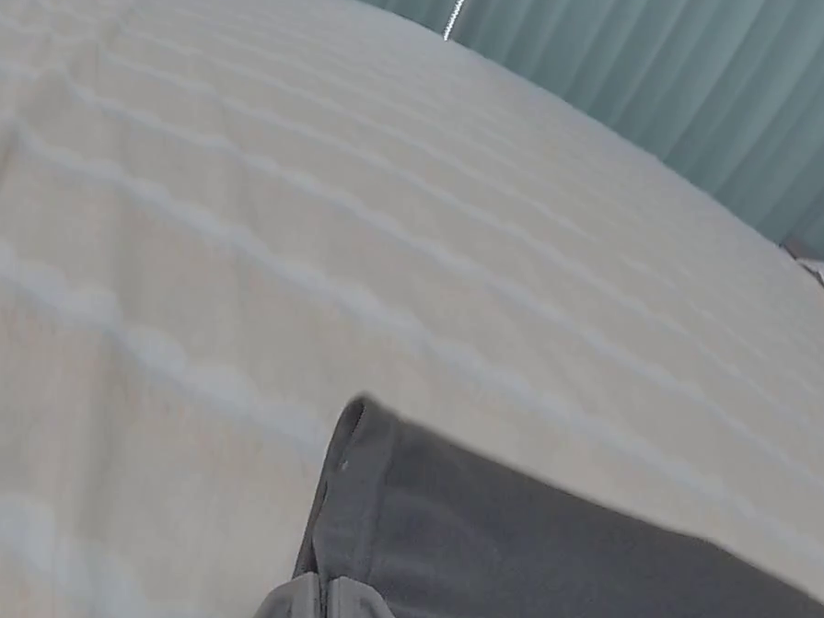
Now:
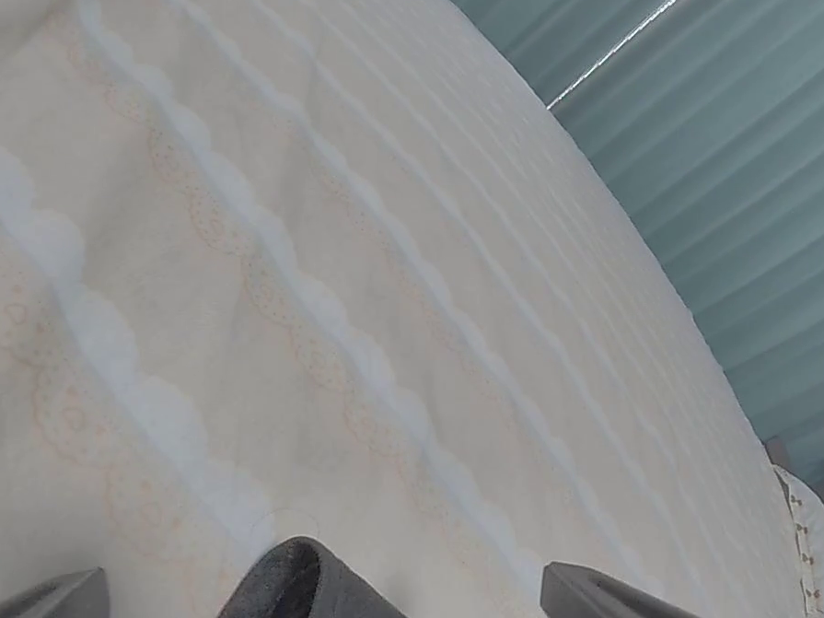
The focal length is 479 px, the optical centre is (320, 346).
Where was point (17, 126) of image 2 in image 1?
[30, 241]
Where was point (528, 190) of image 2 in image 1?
[446, 117]
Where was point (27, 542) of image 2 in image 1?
[161, 491]
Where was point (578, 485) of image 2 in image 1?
[579, 331]
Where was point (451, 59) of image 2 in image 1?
[335, 36]
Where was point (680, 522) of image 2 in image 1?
[703, 334]
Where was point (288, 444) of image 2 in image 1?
[316, 372]
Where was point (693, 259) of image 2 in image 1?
[638, 107]
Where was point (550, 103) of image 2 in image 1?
[445, 29]
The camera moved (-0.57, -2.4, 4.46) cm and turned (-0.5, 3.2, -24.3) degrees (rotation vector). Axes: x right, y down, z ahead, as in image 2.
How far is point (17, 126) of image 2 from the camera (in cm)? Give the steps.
Same point in image 1: (30, 241)
Lens distortion: too large to triangulate
Depth by eye: about 12.8 cm
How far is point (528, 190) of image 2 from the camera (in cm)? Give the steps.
Same point in image 1: (446, 117)
Lens distortion: too large to triangulate
Depth by eye: about 43.1 cm
